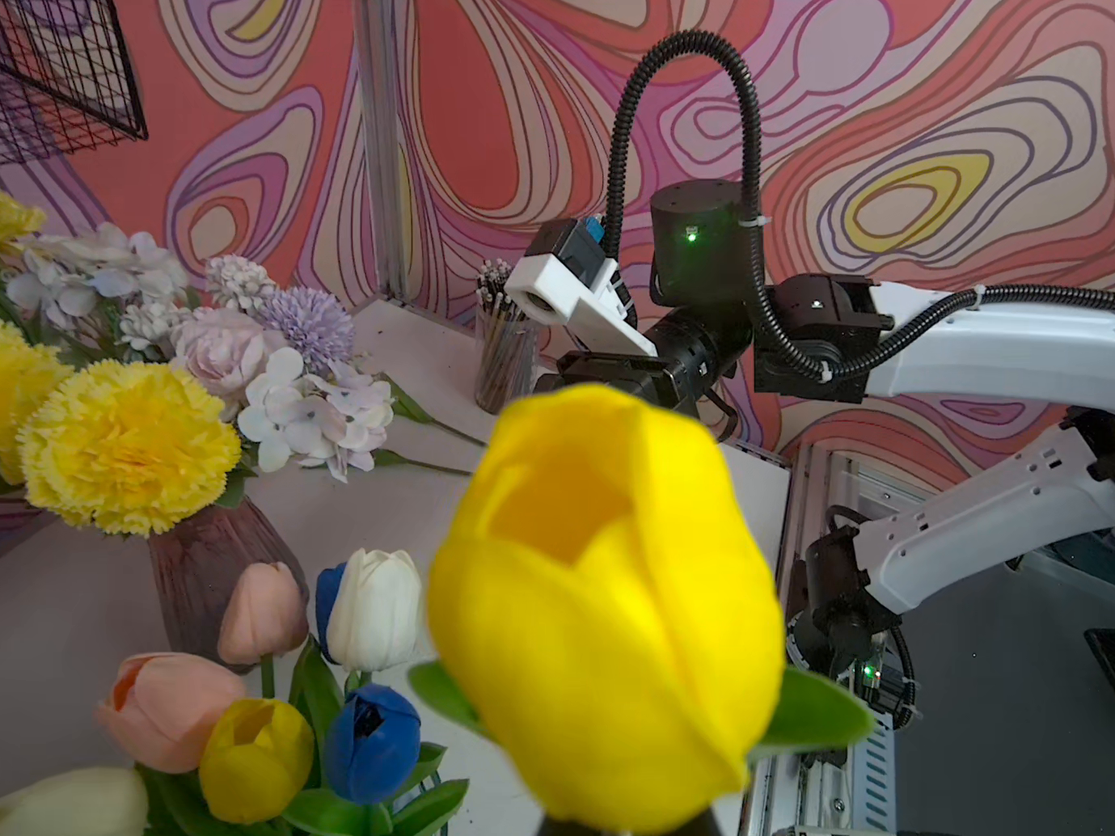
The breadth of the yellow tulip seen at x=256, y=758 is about 3.4 cm.
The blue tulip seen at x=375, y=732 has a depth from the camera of 18.2 cm.
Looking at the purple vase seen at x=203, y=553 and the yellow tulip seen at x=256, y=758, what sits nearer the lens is the yellow tulip.
